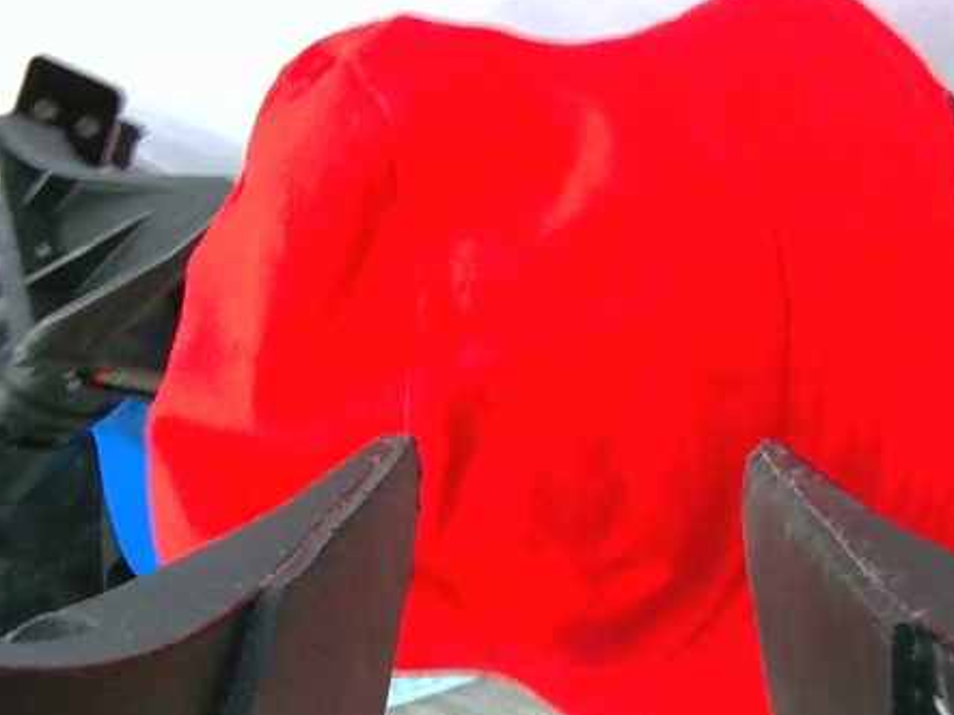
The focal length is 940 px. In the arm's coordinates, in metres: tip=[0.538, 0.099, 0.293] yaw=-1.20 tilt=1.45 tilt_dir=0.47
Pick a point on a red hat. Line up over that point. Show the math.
Red hat: pixel (581, 258)
Where the gripper would land: (688, 520)
Error right in the picture ~ -0.003 m
Error up in the picture ~ 0.044 m
Picture right, in the arm's axes = (cos(yaw), sin(yaw)) = (cos(-1.20), sin(-1.20)) = (0.362, -0.932)
Picture up, in the arm's axes = (-sin(yaw), cos(yaw)) = (0.932, 0.362)
Move = error right * picture right + error up * picture up = -0.003 * (0.362, -0.932) + 0.044 * (0.932, 0.362) = (0.040, 0.019) m
Target = tip + move = (0.538, 0.099) + (0.040, 0.019) = (0.578, 0.118) m
Length of the move = sqrt(0.040**2 + 0.019**2) = 0.044 m
Already lined up (within 0.02 m)? 0.044 >= 0.02, so no
